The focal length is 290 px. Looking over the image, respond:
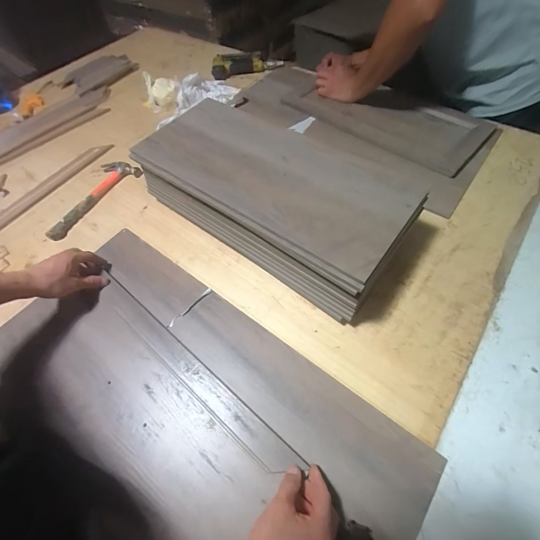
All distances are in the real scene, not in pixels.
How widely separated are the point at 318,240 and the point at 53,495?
539 millimetres

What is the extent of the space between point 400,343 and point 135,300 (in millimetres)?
489

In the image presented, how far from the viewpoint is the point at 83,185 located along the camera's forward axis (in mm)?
741

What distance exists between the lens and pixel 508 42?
71.6cm

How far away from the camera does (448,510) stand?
36.8cm

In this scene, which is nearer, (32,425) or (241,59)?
(32,425)

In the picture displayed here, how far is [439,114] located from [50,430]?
108.2 cm

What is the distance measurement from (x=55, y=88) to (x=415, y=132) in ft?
4.037

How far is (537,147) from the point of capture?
0.731 meters

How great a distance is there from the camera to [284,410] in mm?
436

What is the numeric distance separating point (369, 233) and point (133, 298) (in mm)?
445

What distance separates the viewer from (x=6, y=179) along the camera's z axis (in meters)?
0.804

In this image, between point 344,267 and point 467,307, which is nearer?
point 344,267

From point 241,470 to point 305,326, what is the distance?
23.4cm

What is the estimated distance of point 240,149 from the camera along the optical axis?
574mm

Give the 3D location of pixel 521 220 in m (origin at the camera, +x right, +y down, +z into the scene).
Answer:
(0.534, -0.106, 0.611)

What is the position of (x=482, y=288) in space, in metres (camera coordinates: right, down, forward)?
(0.392, 0.034, 0.528)

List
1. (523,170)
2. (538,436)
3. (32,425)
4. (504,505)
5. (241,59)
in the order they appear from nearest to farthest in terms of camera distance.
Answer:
(504,505) → (538,436) → (32,425) → (523,170) → (241,59)

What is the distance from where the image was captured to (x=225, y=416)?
0.427 m

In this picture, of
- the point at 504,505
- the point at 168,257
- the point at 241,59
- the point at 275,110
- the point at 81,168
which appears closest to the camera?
the point at 504,505

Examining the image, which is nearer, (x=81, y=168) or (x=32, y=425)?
(x=32, y=425)

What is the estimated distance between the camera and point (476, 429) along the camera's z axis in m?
0.412

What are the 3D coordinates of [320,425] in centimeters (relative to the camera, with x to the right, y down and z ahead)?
(7.5, 22.9, 42.5)
